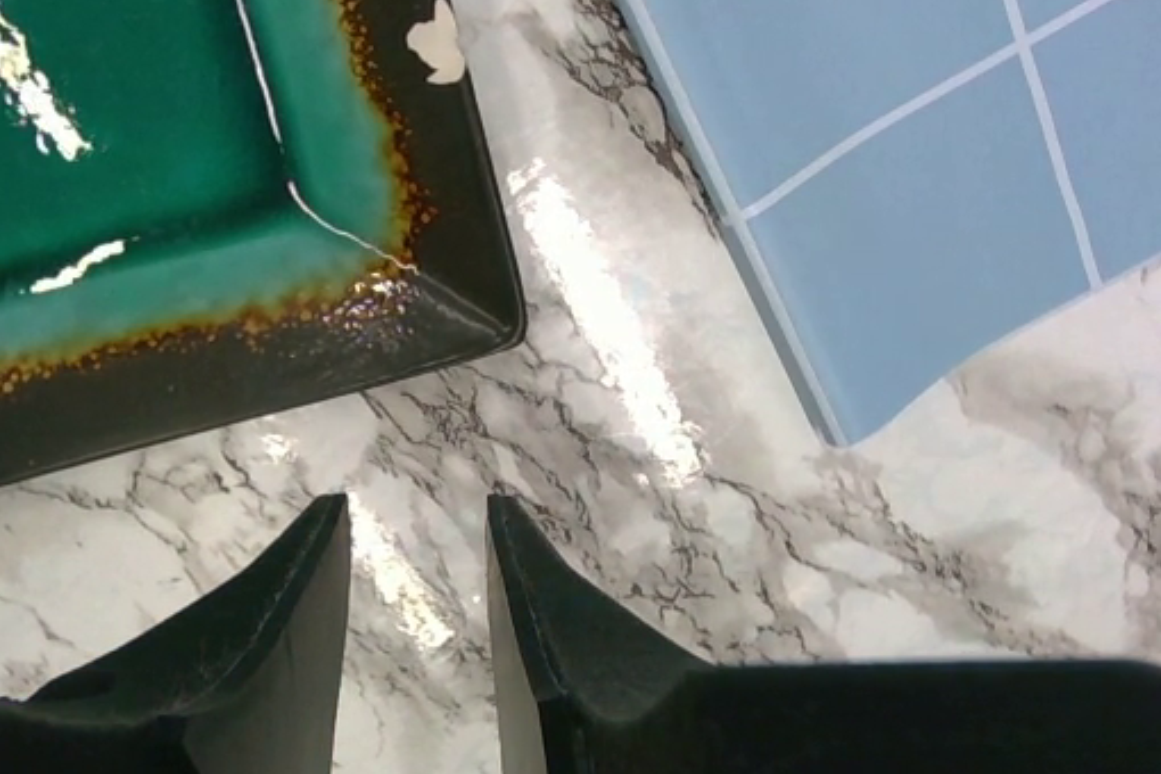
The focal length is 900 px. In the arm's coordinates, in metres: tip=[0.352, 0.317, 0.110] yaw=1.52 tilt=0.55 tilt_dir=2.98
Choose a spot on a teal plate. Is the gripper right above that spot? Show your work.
Teal plate: pixel (105, 162)
Where the gripper would land: (407, 382)
Gap right in the picture ≈ -0.068 m
Gap up in the picture ≈ 0.054 m
Picture right, in the arm's axes = (cos(yaw), sin(yaw)) = (cos(1.52), sin(1.52)) = (0.051, 0.999)
Picture up, in the arm's axes = (-sin(yaw), cos(yaw)) = (-0.999, 0.051)
Move = gap right × picture right + gap up × picture up = -0.068 × (0.051, 0.999) + 0.054 × (-0.999, 0.051) = (-0.057, -0.065) m
New position = tip + move = (0.352, 0.317) + (-0.057, -0.065) = (0.295, 0.252) m
Length of the move = √((-0.057)² + (-0.065)²) = 0.086 m
Lined up (within 0.02 m)? 0.086 ≥ 0.02, so no
